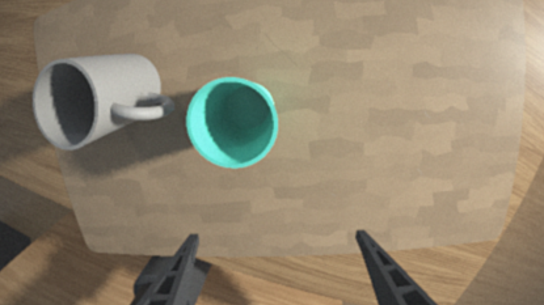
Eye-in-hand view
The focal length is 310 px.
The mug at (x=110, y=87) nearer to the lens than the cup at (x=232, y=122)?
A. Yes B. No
A
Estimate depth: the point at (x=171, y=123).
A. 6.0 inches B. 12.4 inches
B
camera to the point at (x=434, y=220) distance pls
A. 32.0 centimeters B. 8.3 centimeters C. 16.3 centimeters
A
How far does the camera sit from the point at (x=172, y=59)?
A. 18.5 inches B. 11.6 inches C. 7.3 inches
B
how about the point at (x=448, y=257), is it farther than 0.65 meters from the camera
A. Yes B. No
B
